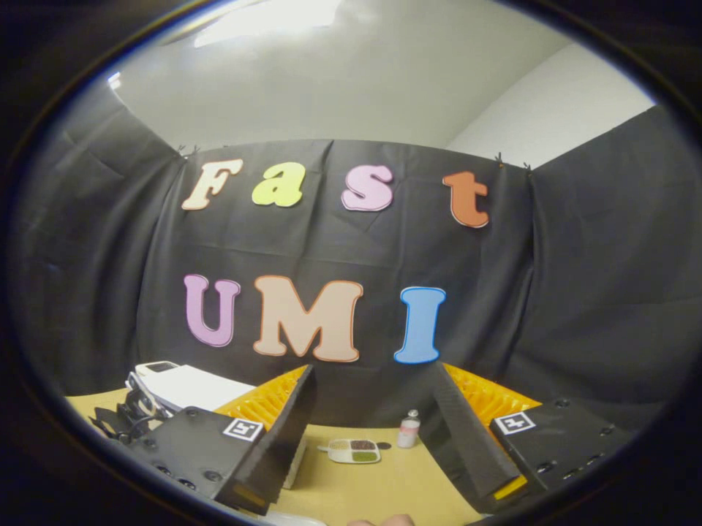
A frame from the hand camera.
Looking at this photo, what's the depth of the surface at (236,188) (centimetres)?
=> It's roughly 88.6 centimetres from the lens.
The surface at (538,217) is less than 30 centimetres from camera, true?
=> No.
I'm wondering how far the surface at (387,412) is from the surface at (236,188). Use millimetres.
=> roughly 1205 millimetres
